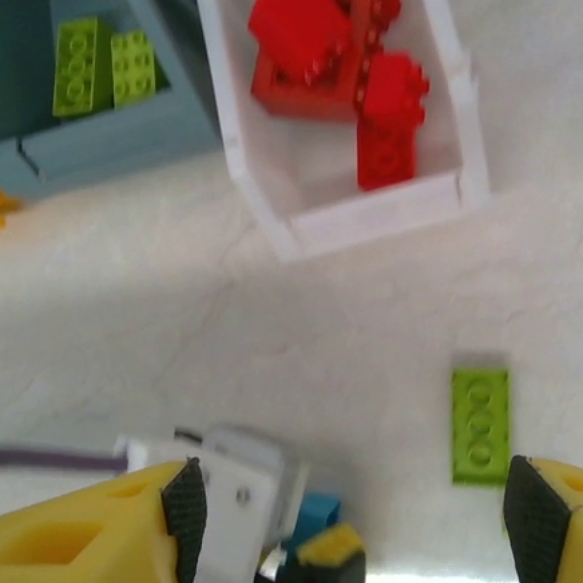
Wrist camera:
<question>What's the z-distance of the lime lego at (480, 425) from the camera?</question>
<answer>28 centimeters</answer>
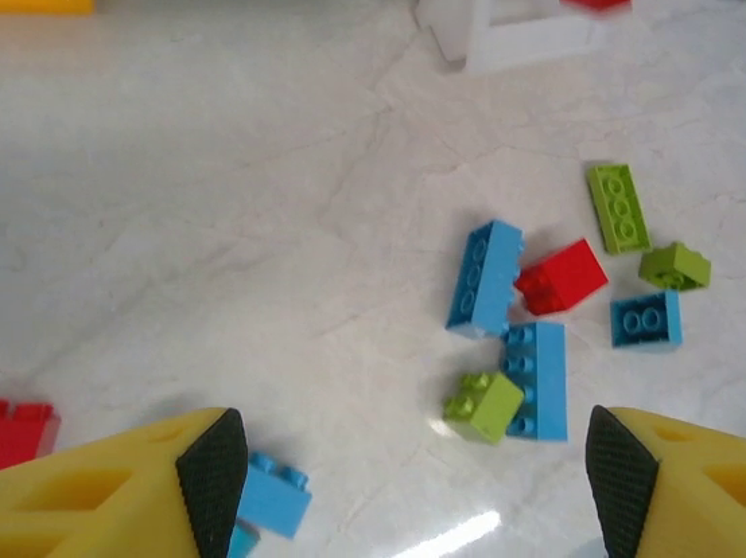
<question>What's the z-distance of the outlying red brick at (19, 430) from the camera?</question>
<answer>19 centimeters</answer>
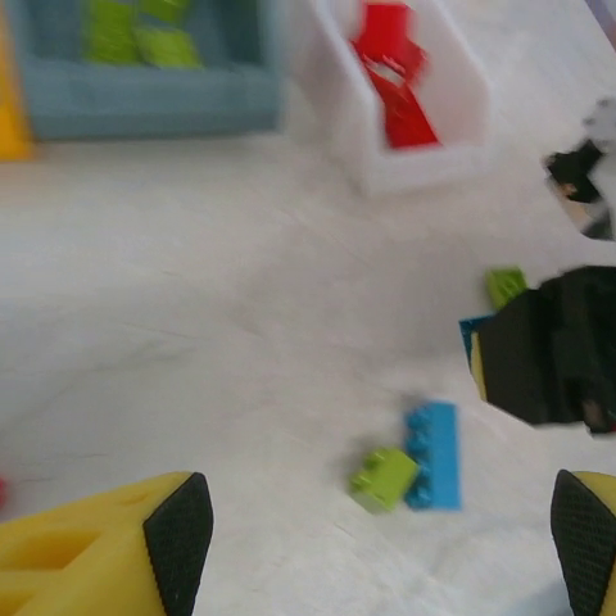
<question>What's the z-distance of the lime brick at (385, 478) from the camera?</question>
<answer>28 centimeters</answer>
